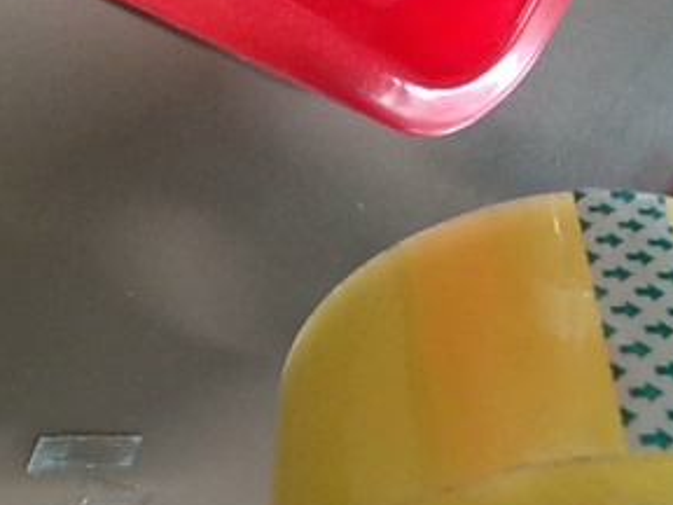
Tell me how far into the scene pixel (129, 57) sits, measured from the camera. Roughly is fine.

roughly 8 inches

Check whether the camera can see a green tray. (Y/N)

N

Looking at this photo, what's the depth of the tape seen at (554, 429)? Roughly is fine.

roughly 4 inches

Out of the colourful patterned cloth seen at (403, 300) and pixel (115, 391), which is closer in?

not in the image

